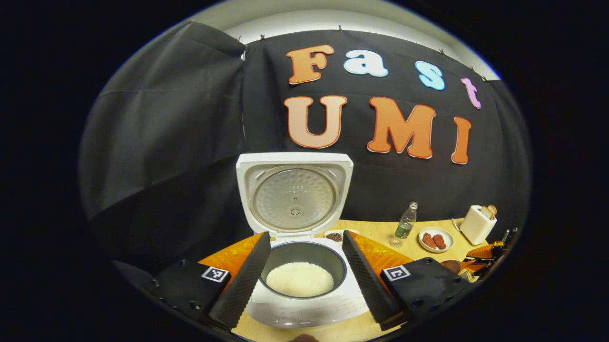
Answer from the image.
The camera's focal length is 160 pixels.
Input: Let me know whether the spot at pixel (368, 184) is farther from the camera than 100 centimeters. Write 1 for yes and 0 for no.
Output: 0
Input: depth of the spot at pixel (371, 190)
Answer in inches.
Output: Roughly 29.7 inches.
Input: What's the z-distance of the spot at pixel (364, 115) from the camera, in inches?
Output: The camera is 26.6 inches from the spot at pixel (364, 115).
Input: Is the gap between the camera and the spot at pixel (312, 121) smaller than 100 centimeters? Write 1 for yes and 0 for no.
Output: 1
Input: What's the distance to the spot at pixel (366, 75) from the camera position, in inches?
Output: I'd estimate 23.6 inches.
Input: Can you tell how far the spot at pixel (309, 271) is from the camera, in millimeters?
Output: 366 millimeters.
